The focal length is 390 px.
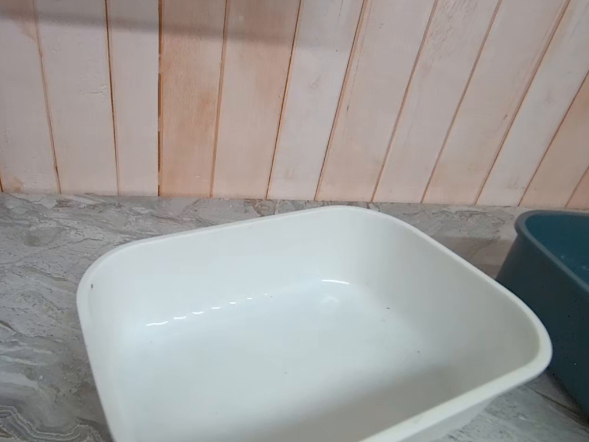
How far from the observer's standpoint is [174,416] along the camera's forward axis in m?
0.202

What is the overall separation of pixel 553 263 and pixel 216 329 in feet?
0.756

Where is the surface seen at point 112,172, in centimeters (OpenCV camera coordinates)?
(-21.6, -5.6, 43.7)

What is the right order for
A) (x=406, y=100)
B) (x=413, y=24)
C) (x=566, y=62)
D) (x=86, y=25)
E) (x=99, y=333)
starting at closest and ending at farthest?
(x=99, y=333), (x=86, y=25), (x=413, y=24), (x=406, y=100), (x=566, y=62)

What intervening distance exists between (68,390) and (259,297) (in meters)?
0.152

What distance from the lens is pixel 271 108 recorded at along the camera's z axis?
18.45 inches

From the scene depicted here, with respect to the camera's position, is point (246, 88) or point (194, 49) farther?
point (246, 88)

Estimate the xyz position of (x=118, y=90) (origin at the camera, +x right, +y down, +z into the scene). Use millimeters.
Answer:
(-189, -131, 406)

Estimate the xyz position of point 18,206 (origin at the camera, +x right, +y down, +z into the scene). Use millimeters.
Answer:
(-283, -17, 351)

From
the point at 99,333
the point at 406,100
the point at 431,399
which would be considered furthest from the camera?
the point at 406,100

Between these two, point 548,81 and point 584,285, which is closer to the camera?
point 584,285

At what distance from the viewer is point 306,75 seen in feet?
1.534

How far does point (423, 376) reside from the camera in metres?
0.279

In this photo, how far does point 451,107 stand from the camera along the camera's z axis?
540 millimetres

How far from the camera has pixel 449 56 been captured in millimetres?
512

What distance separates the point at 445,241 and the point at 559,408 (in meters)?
0.195

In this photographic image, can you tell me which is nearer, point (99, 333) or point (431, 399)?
point (99, 333)

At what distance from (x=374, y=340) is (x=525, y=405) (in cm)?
9.5

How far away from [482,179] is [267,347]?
43.6 centimetres

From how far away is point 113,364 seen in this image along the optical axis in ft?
0.702

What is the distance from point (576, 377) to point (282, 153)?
1.081ft

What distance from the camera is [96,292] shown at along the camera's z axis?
7.61 inches

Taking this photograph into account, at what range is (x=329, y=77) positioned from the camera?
47.7 centimetres
